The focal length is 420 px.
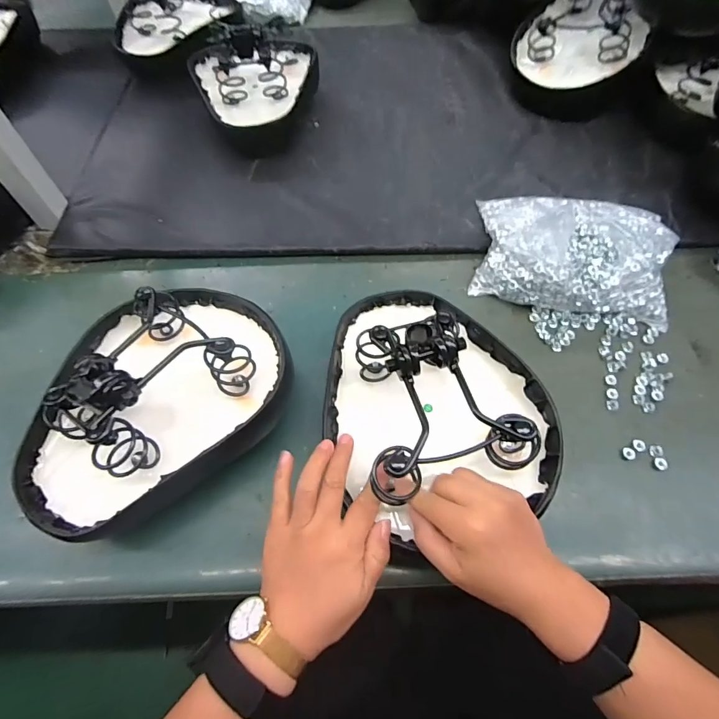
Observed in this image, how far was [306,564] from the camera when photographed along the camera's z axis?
323mm

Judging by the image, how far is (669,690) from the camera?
0.27m

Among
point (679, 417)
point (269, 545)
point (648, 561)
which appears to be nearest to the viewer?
point (269, 545)

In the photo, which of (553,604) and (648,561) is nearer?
(553,604)

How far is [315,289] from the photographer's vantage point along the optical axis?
57.7 cm

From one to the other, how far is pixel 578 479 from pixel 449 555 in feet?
0.67

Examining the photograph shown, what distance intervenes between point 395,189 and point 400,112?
0.20 m

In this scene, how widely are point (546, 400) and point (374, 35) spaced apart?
0.90 meters

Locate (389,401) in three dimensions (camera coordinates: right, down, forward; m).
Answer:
(0.032, 0.044, 0.437)

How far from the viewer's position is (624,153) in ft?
2.27

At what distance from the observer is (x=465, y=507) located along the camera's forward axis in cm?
32.3

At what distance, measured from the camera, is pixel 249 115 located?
0.67 m

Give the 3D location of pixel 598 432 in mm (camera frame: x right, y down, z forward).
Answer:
(266, 82, 465)

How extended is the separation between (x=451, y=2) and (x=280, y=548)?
1.11 meters

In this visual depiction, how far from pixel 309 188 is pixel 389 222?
0.461 ft

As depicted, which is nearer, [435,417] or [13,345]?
[435,417]

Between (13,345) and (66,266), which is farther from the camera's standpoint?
(66,266)

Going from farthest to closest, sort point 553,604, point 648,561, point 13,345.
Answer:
point 13,345, point 648,561, point 553,604

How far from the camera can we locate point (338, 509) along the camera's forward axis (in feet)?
1.14

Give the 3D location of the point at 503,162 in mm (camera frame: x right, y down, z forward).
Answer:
(234, -320, 678)

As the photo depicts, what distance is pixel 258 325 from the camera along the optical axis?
1.581 feet

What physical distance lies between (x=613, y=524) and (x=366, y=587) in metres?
0.27

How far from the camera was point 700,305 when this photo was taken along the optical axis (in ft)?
1.76
